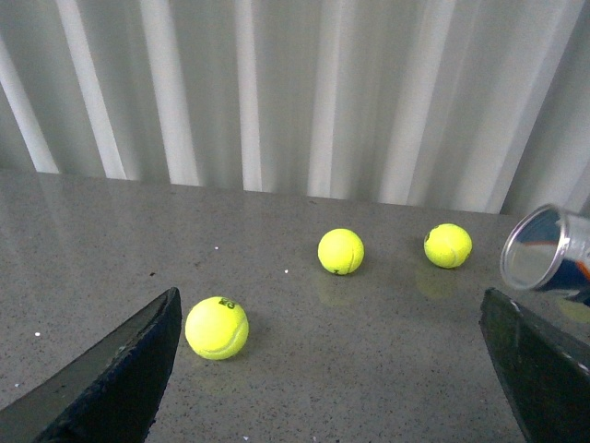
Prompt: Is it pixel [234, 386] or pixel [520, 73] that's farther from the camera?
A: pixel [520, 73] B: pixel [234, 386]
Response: A: pixel [520, 73]

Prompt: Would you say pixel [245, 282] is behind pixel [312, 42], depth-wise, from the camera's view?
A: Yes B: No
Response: B: No

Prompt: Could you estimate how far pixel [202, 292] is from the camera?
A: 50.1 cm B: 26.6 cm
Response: A: 50.1 cm

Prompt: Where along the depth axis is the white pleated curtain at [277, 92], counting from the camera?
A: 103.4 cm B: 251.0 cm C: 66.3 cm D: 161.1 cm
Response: C: 66.3 cm

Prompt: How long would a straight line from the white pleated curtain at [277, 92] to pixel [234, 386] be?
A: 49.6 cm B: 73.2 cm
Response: A: 49.6 cm

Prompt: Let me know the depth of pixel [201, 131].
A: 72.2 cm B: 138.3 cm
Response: A: 72.2 cm

